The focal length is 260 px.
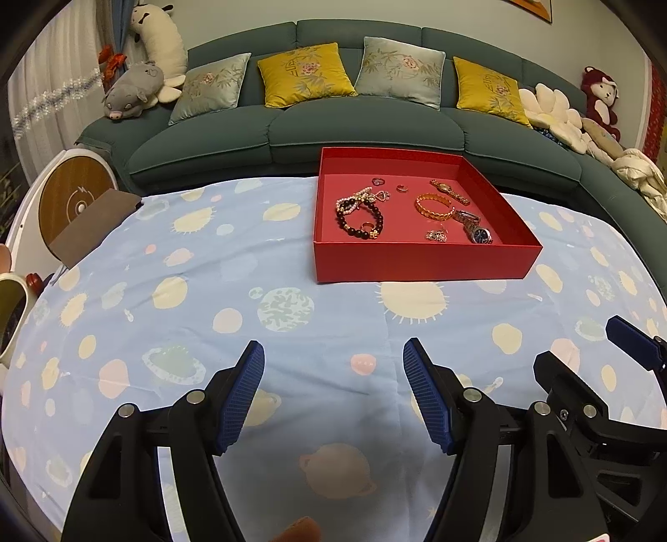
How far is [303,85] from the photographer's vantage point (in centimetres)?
91.2

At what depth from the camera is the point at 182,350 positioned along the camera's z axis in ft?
0.65

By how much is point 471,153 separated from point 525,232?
0.72m

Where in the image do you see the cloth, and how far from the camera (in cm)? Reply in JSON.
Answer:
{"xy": [167, 300], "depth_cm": 23.5}

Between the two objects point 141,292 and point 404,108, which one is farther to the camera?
point 404,108

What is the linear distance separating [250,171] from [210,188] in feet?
1.93

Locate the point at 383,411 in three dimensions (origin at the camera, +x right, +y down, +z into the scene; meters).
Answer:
(0.034, 0.093, 0.165)

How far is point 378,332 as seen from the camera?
21.0cm

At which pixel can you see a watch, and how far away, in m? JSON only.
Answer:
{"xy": [475, 227], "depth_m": 0.282}

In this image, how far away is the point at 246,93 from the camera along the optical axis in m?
1.02

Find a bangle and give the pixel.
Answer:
[435,205]

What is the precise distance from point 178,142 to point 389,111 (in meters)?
0.83

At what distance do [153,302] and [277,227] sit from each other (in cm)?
17.3

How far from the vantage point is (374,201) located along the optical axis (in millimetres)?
339

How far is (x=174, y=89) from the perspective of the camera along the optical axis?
3.054ft

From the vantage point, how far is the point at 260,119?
815 mm

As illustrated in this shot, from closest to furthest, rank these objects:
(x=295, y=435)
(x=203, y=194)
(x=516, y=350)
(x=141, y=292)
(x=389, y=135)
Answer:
(x=295, y=435)
(x=516, y=350)
(x=141, y=292)
(x=203, y=194)
(x=389, y=135)

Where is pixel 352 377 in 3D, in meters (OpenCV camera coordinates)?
(0.013, 0.073, 0.185)

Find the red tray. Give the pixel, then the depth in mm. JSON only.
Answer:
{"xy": [421, 261], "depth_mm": 223}

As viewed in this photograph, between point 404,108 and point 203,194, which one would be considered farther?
point 404,108

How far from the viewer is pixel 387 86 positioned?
936 mm
